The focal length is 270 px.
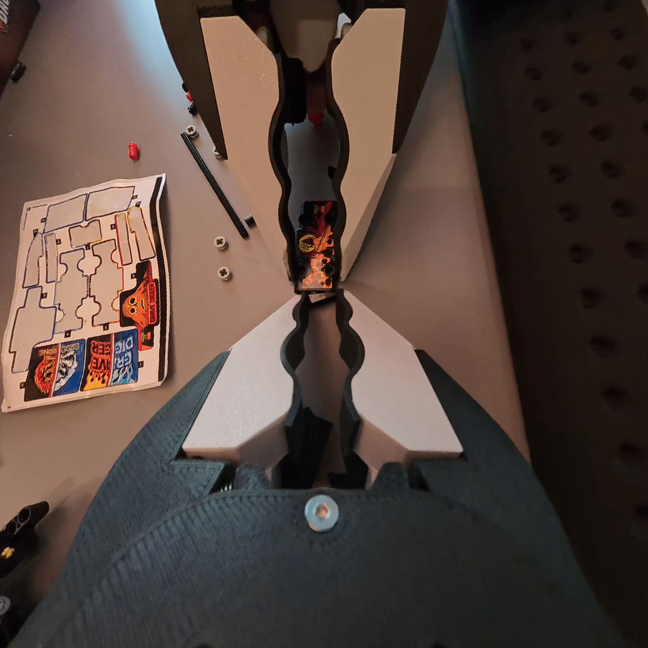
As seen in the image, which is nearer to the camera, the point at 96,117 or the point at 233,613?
the point at 233,613

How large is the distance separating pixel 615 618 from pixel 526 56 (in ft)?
0.86

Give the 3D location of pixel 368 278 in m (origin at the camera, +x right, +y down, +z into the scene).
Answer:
(0.026, -0.026, 0.155)

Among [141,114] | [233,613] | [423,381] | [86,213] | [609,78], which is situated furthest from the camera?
[141,114]

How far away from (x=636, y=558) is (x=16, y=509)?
11.18 inches

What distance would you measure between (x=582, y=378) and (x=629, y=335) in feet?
0.09

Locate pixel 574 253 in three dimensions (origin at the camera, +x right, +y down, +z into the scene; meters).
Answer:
(0.117, -0.033, 0.127)

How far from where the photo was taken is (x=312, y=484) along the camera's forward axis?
13.2cm

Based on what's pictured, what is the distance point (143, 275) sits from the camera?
169 mm

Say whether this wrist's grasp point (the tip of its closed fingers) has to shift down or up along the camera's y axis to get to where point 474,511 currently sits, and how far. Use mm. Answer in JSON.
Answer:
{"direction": "down", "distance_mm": 52}

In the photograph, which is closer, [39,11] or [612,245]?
[612,245]

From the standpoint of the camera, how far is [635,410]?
0.11 metres

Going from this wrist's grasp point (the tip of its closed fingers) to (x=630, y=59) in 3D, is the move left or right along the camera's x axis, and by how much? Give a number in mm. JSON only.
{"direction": "right", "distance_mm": 163}

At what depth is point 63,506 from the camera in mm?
144

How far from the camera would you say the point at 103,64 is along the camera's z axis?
21.7 cm

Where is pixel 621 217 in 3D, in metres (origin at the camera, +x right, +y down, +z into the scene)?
(0.139, -0.050, 0.127)

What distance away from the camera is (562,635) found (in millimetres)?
37

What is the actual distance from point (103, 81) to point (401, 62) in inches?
9.90

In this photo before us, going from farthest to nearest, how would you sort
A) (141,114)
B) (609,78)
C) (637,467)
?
(141,114) > (609,78) > (637,467)

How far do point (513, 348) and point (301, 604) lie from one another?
0.14 m

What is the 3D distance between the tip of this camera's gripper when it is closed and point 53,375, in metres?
0.17

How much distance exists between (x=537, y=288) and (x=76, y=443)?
0.835 ft

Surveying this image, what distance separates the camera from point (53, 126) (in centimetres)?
20.8

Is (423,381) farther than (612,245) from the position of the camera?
No

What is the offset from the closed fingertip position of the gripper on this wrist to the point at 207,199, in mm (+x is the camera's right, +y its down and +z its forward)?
(-76, -66, 27)

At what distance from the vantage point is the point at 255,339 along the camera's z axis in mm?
99

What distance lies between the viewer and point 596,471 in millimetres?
108
